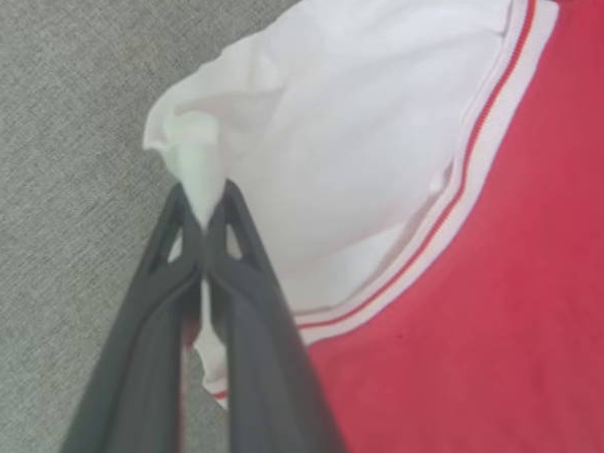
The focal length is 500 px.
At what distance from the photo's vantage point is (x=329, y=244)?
0.548ft

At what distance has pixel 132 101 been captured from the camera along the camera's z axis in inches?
6.73

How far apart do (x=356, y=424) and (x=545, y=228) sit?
0.095 m

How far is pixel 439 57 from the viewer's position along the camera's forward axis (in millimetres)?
170

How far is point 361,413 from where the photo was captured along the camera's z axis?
182 mm

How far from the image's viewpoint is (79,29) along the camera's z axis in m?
0.169

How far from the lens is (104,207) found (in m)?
0.172

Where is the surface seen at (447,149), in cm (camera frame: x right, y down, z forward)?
(4.9, -2.7, 17.4)

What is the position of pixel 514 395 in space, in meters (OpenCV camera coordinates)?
(0.073, 0.058, 0.191)

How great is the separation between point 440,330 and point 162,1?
15.5 cm

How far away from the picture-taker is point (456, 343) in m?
0.186

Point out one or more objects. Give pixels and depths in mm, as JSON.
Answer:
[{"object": "white sleeve", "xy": [352, 112], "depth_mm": 164}]

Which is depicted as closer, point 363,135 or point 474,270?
point 363,135

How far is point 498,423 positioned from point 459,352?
2.8 centimetres

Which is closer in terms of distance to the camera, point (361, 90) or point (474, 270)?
point (361, 90)

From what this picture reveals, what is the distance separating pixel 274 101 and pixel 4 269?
0.114 m

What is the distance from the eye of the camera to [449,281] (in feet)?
0.601
